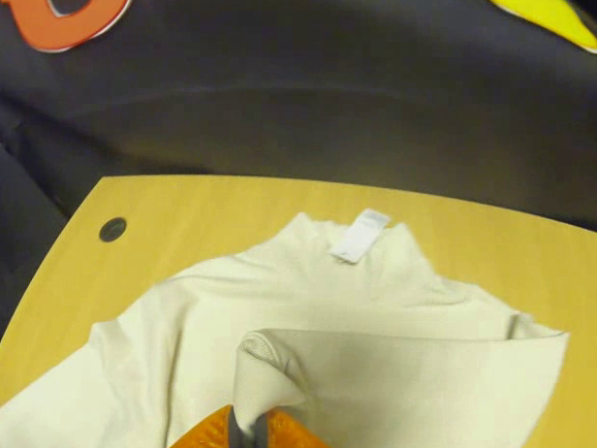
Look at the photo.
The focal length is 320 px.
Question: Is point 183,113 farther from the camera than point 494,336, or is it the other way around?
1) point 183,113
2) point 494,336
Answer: 1

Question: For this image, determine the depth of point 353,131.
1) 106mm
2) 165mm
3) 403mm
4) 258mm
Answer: 3

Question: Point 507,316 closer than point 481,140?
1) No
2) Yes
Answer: 2

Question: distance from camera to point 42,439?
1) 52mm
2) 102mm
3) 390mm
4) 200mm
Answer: 4

